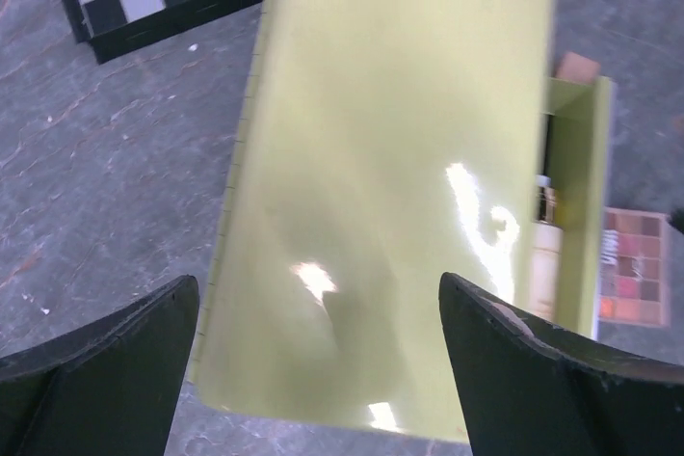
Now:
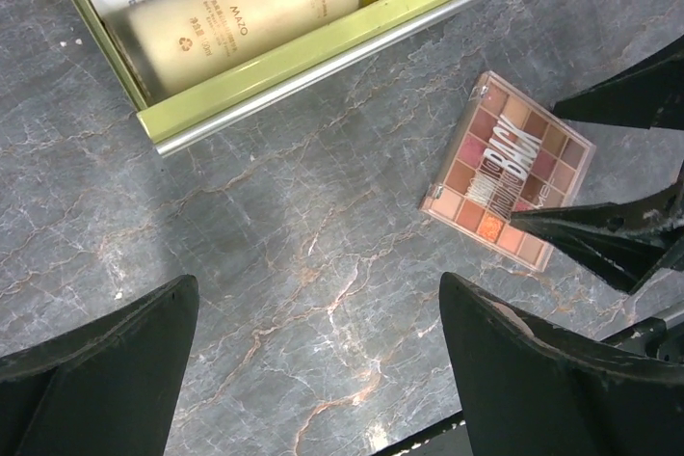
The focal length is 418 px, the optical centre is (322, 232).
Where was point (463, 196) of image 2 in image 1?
hidden
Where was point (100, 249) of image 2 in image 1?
[269, 435]
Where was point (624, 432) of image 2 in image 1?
on the gripper
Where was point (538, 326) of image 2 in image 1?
on the gripper
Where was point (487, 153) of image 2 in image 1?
hidden
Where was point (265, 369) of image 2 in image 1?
out of view
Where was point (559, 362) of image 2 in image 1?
on the gripper
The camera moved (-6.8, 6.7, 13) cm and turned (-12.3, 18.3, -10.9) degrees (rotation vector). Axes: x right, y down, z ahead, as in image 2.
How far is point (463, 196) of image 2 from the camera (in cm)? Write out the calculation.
Same point in image 1: hidden, so can't triangulate
Estimated depth ≈ 28.1 cm
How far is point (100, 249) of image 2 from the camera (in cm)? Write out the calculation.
Same point in image 1: (269, 435)
Lens distortion: small
Without the rotation = (269, 435) rotated by (12.3, -18.3, 10.9) degrees = (101, 322)
Shift in y = 322 − 249 = 73 px
Pixels from centre = 322 − 232 = 90 px
Depth = (focal length × move down − pixels from centre × move ahead) / shift = (418 × 6.7 − 90 × 13) / 73 = (2800.6 − 1170) / 73 = 1630.6 / 73 = 22.3 cm
